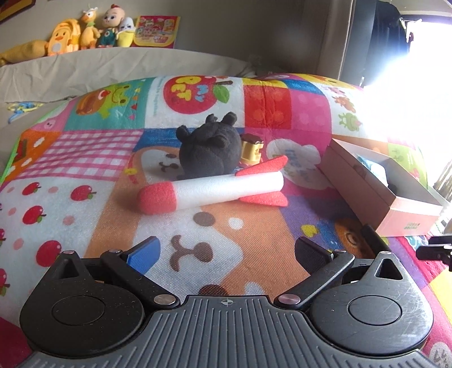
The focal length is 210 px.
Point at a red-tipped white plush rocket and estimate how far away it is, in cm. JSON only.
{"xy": [259, 183], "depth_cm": 24.2}
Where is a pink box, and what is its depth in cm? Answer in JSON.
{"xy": [399, 214], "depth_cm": 21.8}
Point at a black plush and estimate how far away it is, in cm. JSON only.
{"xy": [211, 151], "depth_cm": 23.4}
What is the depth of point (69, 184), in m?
0.210
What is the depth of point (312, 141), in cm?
42.3
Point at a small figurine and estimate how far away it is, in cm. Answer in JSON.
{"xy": [88, 38], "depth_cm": 83.7}
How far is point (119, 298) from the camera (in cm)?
5.7
